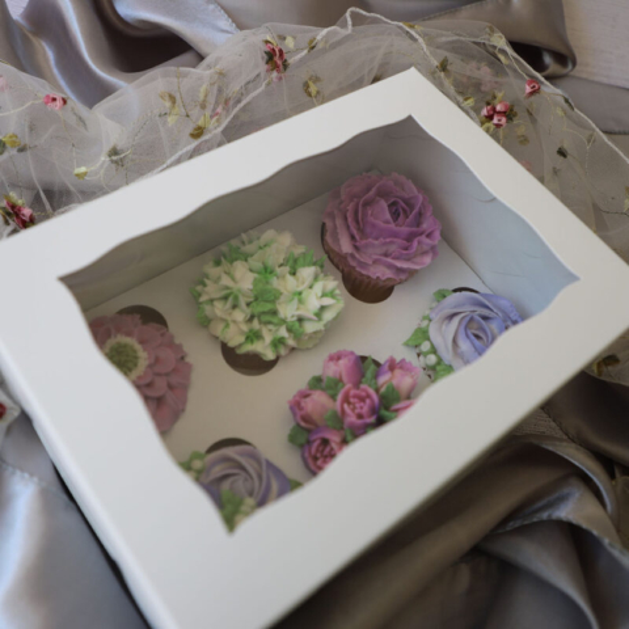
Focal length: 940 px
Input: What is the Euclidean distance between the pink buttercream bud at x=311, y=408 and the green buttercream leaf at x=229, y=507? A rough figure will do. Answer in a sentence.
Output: In the real scene, the pink buttercream bud at x=311, y=408 and the green buttercream leaf at x=229, y=507 are separated by 75 millimetres, point to point.
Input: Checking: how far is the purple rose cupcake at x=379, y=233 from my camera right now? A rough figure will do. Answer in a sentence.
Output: Looking through the camera, the purple rose cupcake at x=379, y=233 is about 500 millimetres away.
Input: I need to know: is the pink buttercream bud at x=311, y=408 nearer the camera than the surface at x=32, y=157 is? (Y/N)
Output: Y
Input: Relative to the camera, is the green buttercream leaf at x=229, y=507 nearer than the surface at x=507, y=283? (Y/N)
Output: Y
